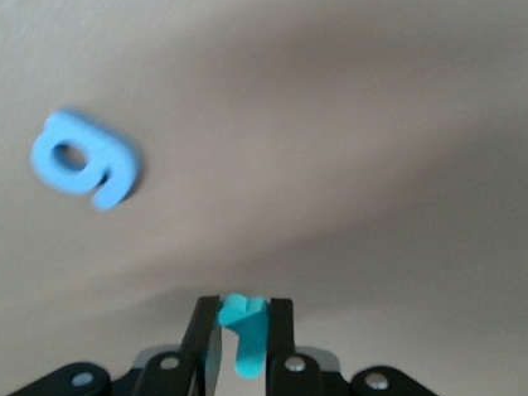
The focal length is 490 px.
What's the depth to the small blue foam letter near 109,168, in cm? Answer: 15.9
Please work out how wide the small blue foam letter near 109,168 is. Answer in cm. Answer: 3.3
